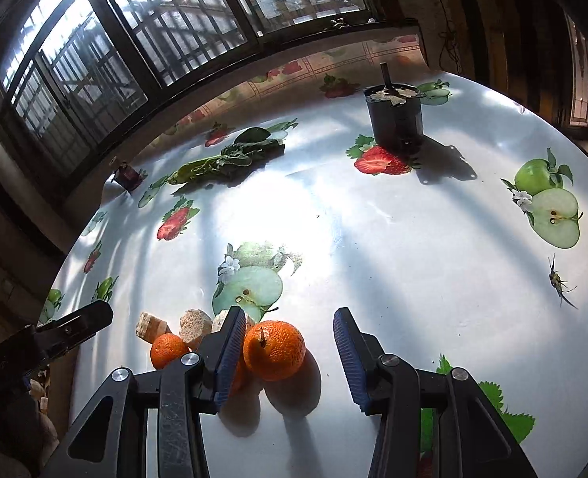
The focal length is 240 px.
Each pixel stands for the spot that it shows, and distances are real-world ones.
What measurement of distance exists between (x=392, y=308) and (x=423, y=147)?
178mm

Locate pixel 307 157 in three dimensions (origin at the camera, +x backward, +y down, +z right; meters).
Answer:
(-0.273, -0.095, 0.016)

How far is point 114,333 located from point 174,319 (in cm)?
10.4

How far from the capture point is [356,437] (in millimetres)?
91

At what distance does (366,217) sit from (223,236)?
13.5 centimetres

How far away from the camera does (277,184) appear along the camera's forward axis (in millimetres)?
256

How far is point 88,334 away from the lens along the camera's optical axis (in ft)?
0.335

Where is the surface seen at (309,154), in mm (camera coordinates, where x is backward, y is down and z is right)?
(-276, -100, 18)

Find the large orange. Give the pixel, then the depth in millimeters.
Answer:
(274, 350), 114 millimeters

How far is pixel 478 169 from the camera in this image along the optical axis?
0.170 m

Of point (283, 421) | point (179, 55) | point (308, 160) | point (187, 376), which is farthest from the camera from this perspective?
point (179, 55)

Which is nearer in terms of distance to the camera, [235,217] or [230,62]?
[235,217]

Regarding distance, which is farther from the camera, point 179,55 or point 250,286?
point 179,55

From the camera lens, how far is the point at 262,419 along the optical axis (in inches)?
4.45

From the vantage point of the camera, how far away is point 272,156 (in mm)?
304

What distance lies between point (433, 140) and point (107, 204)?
0.735 m

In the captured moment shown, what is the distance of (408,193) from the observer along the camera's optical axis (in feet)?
0.604

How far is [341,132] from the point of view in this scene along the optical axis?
287 millimetres

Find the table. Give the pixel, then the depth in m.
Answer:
(410, 253), 0.150 m
